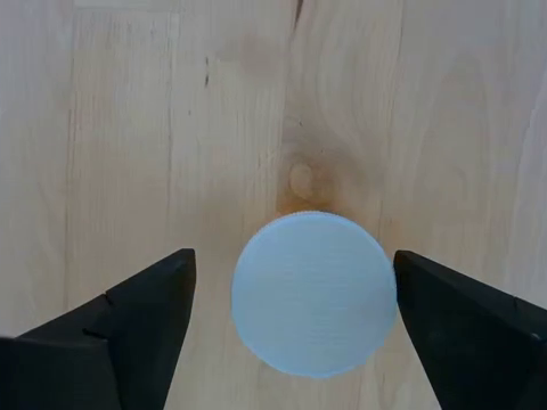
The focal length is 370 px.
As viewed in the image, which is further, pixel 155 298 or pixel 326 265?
pixel 326 265

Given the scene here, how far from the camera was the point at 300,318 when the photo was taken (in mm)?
99

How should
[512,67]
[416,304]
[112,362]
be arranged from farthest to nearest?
[512,67] > [416,304] > [112,362]

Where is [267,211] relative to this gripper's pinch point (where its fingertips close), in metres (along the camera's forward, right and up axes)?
(0.054, -0.009, 0.017)

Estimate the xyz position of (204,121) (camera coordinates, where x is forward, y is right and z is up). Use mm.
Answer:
(161, -30, 37)

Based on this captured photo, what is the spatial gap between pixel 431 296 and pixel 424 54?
114 mm

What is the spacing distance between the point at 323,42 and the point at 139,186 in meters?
0.10

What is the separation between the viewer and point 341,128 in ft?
0.53

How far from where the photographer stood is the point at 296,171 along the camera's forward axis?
162 millimetres

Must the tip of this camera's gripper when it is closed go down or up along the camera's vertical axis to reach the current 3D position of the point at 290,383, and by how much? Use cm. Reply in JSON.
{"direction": "down", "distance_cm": 6.3}

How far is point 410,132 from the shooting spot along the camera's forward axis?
160 mm

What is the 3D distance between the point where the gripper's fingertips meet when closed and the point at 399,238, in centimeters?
7.4

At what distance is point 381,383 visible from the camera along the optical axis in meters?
0.17

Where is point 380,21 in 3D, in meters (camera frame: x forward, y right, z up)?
(0.157, 0.045, 0.077)

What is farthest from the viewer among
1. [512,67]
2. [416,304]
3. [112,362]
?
[512,67]

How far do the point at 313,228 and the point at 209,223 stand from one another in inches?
3.09

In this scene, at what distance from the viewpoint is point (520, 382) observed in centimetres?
6.1

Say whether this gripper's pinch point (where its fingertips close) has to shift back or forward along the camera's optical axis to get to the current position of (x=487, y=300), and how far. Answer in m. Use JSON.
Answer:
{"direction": "back", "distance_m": 0.035}

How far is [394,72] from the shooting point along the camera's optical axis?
6.23 inches

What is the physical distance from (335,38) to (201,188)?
0.09m

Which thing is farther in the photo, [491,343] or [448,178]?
[448,178]

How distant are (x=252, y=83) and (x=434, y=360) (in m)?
0.12

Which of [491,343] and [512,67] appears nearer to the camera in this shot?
[491,343]

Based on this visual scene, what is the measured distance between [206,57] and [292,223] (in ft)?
0.32

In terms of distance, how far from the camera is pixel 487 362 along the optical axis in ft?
0.23

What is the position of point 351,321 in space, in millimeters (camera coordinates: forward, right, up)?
(99, 21, -31)

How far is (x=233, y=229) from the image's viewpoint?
6.48 inches
